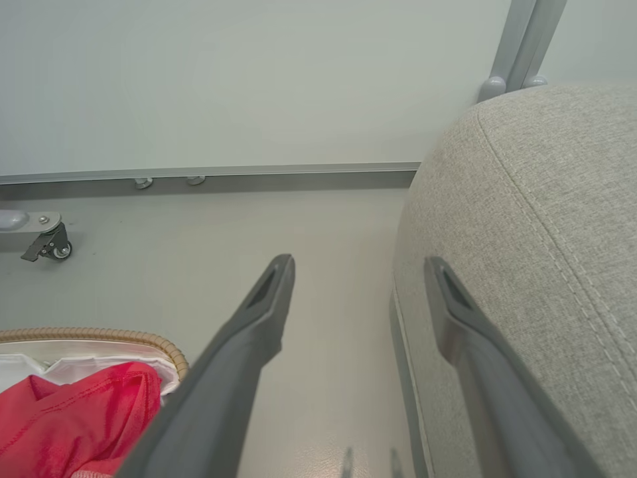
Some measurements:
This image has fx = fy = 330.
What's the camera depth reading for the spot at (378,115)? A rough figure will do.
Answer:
53 cm or so.
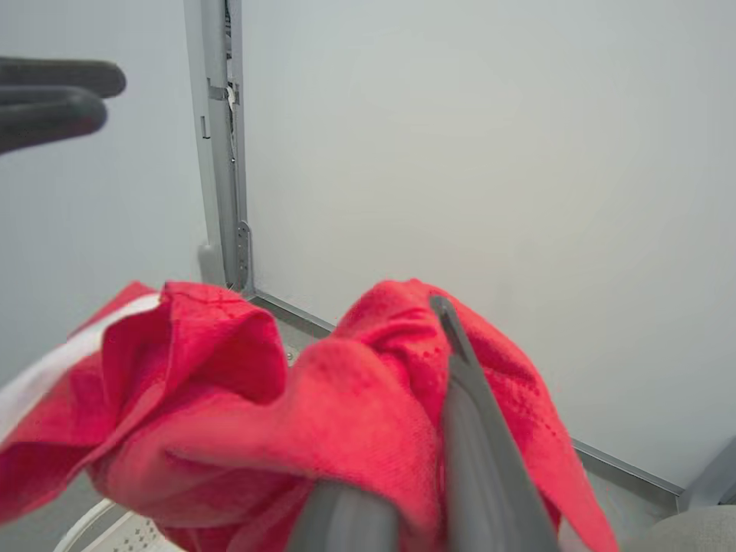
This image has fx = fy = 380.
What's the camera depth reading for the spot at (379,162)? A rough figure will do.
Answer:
61 cm or so.
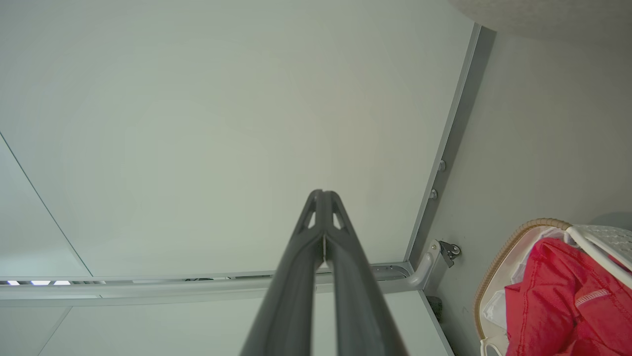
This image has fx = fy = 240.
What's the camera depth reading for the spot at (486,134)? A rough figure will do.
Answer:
61 cm or so.
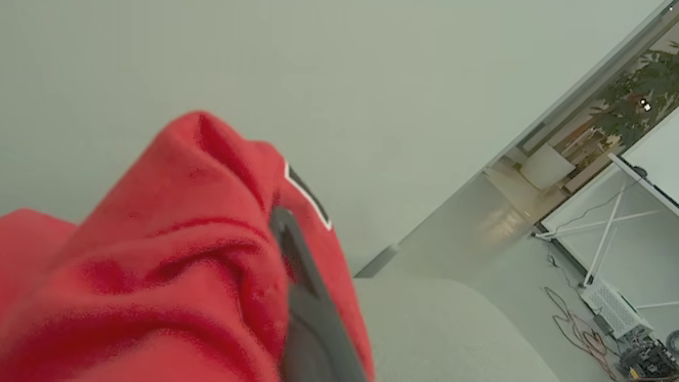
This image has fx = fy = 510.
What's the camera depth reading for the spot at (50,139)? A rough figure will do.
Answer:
50 cm or so.
